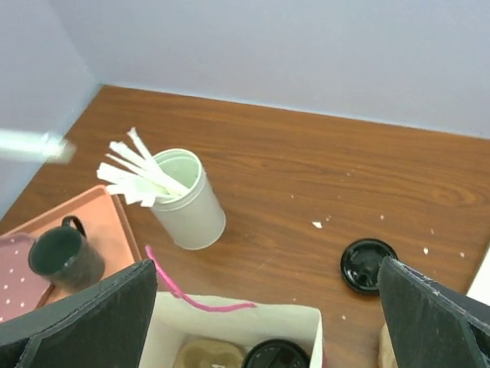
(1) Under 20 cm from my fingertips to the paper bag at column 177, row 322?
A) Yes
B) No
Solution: B) No
